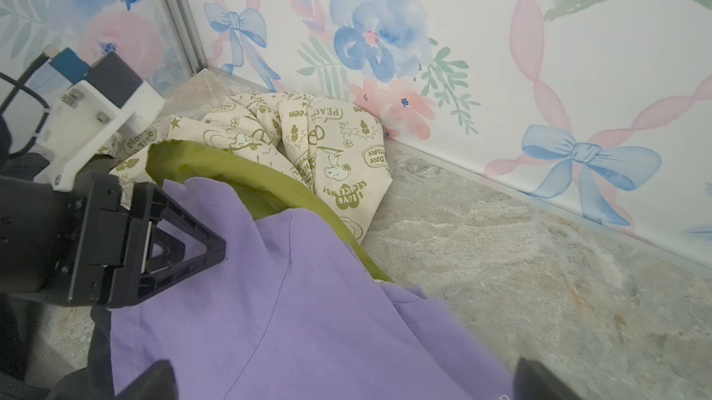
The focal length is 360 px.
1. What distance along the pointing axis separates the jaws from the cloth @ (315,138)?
39.2 cm
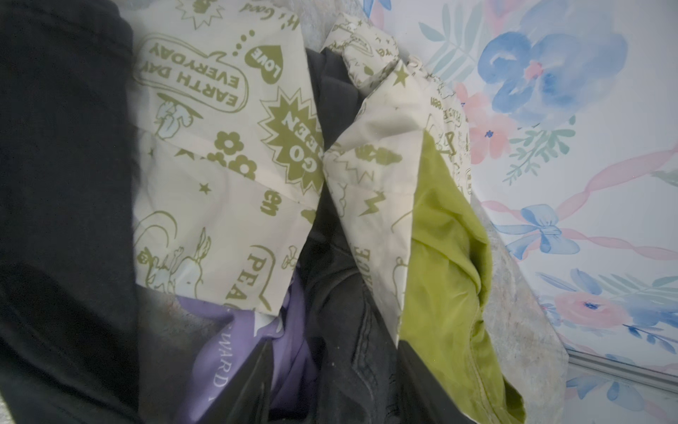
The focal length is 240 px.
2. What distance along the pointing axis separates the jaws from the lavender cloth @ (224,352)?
3.6 cm
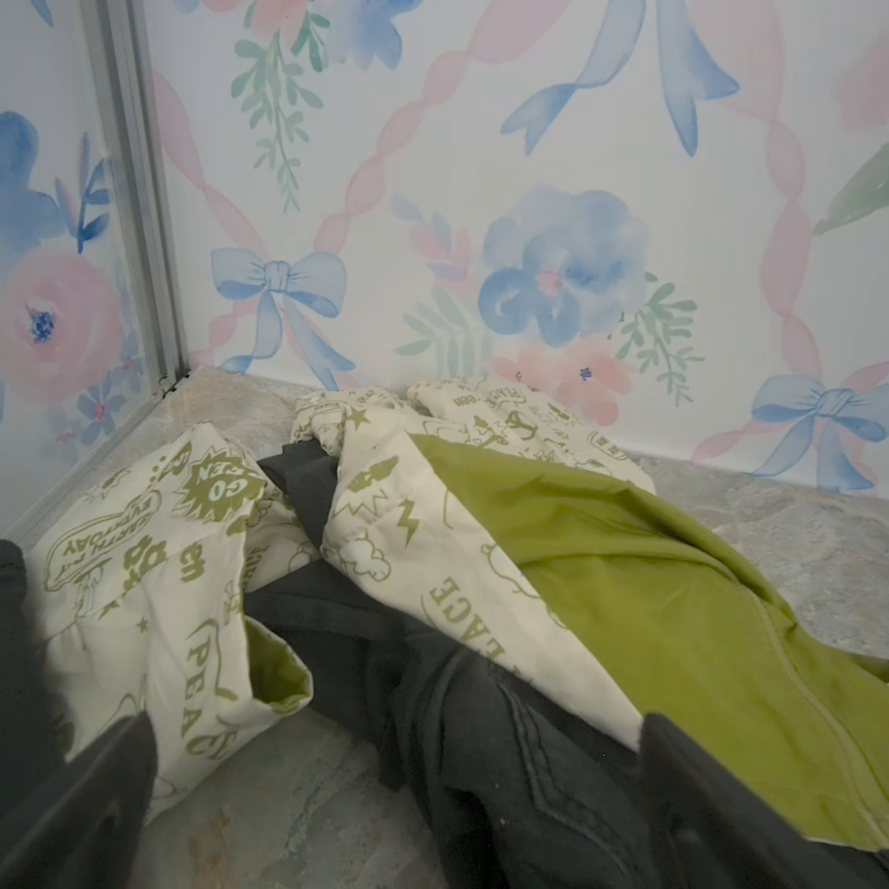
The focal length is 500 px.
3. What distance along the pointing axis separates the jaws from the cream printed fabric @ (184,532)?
11.4 cm
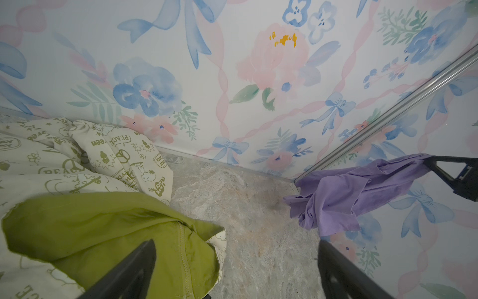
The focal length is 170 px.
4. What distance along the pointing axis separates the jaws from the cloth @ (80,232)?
9.1 cm
